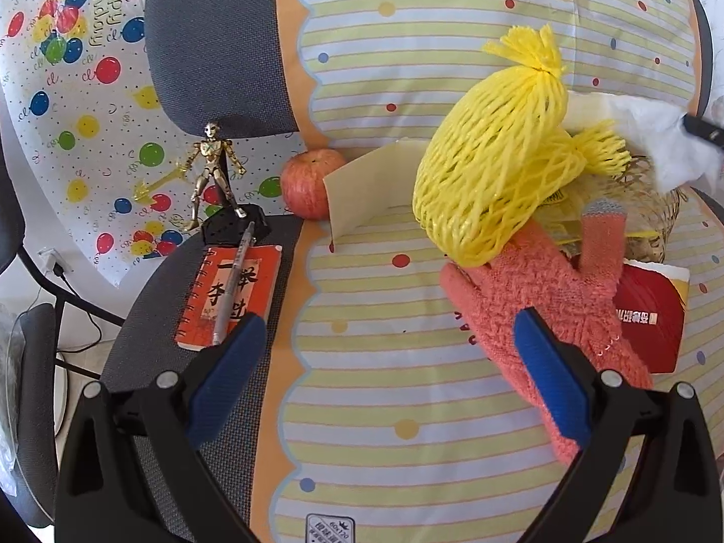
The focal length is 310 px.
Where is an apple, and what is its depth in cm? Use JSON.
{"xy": [310, 183], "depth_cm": 27.8}
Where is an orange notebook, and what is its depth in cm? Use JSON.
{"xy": [261, 272], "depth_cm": 24.4}
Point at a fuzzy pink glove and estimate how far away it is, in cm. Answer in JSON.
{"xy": [531, 293], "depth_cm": 15.6}
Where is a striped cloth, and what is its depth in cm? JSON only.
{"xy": [390, 394], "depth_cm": 17.8}
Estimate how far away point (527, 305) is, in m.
0.155
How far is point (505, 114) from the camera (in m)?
0.147
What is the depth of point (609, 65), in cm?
25.1
